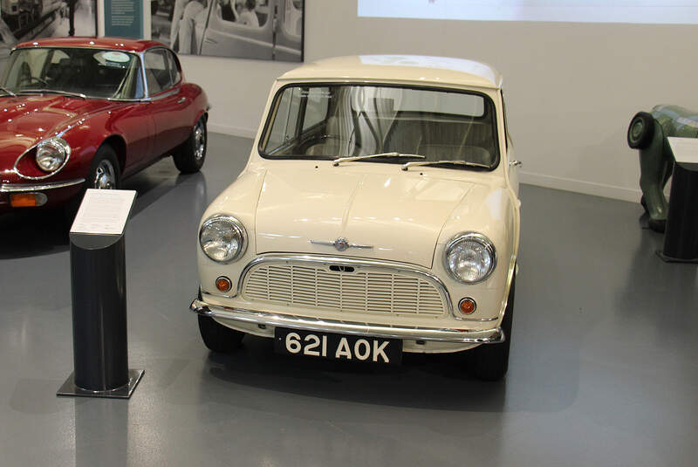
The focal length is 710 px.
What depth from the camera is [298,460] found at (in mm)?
2828

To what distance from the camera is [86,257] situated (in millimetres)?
3082

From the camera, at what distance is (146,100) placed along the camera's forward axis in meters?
6.30

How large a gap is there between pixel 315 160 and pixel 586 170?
4.92m

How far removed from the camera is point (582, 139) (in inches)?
311

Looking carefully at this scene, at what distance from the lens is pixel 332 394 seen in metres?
3.33

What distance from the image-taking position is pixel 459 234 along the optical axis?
10.1 feet

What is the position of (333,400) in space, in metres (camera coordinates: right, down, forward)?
(-0.07, 0.77, 3.28)

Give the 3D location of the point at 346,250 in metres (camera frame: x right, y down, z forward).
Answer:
(-0.01, 0.08, 3.07)

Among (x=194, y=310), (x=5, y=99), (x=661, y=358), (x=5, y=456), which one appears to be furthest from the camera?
(x=5, y=99)

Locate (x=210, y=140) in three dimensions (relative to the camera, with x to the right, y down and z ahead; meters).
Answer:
(-2.04, -1.38, 10.49)

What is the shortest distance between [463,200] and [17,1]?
37.5 feet

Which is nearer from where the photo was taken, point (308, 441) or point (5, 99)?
point (308, 441)

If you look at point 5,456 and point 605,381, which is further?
point 605,381

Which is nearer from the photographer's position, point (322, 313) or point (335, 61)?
point (322, 313)

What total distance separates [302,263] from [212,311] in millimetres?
498

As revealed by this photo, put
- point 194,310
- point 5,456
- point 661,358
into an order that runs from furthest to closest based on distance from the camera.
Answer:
point 661,358
point 194,310
point 5,456

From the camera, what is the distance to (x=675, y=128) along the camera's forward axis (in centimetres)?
630

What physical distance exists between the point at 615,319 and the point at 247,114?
7689 mm

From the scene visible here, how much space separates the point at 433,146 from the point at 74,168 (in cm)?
270

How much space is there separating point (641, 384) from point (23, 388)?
9.76 feet

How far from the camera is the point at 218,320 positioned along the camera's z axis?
11.0 feet

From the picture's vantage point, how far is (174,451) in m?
2.85
